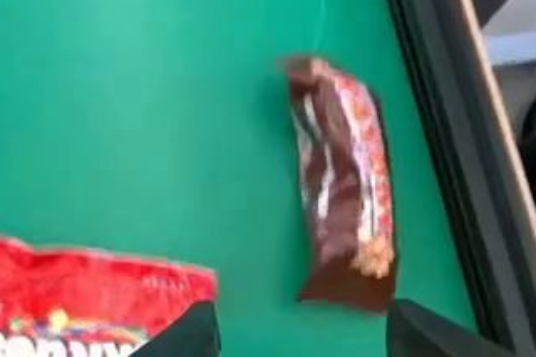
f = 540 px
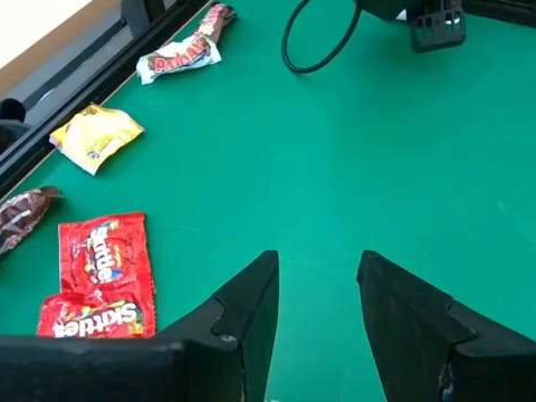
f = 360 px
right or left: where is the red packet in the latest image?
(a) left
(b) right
a

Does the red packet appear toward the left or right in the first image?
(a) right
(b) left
b

